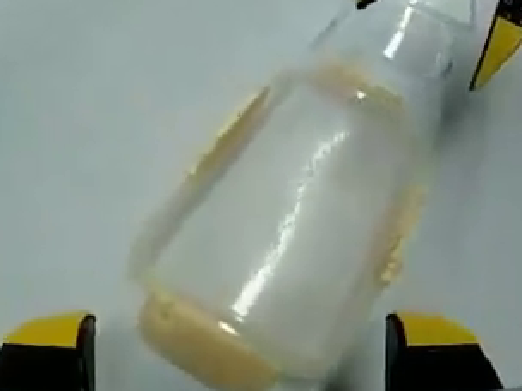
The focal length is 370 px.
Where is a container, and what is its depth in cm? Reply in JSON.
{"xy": [261, 268], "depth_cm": 16.3}
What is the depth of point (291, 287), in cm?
15.9
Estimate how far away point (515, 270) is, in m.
0.17
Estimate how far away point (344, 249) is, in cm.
17.4
